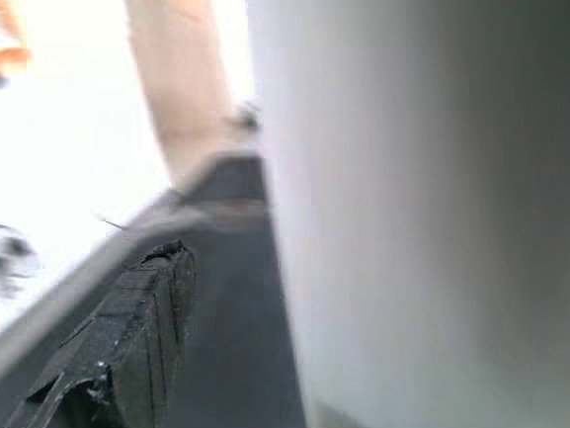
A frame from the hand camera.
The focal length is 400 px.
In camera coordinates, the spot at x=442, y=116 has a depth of 76mm.
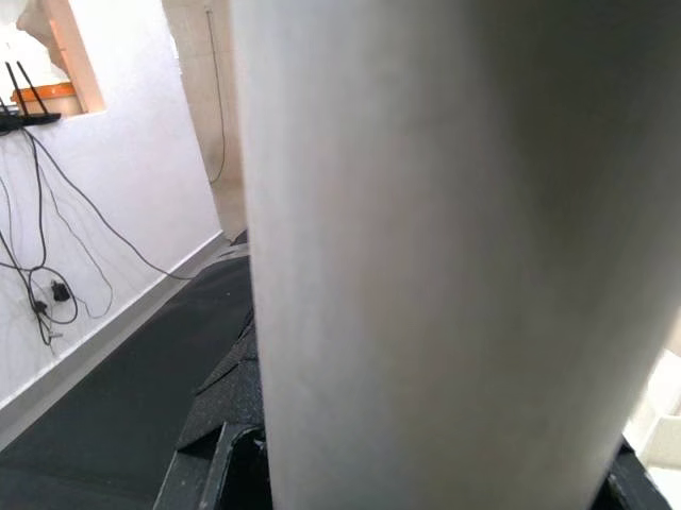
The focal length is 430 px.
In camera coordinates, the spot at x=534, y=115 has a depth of 37mm.
